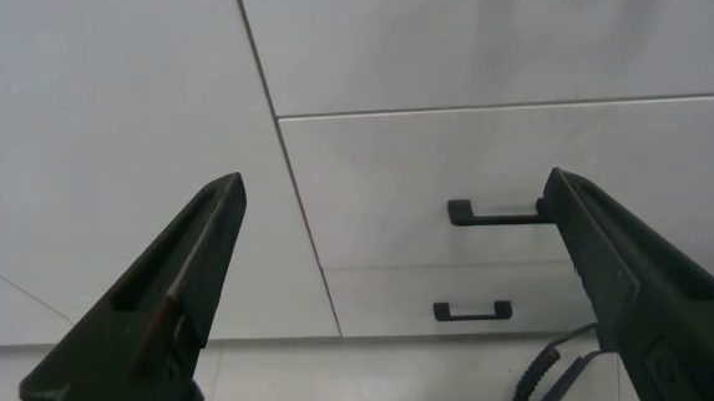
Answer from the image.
1. Estimate how far from the lens the spot at x=185, y=152 is.
32.8 centimeters
2. Camera distance of the white drawer fronts at x=532, y=161?
33.1 centimeters
3. Which is further into the scene, the spot at x=591, y=9 or the spot at x=318, y=122?
The spot at x=318, y=122
4. Please tell me whether the spot at x=242, y=163 or the spot at x=308, y=343 is farther from the camera.
The spot at x=308, y=343
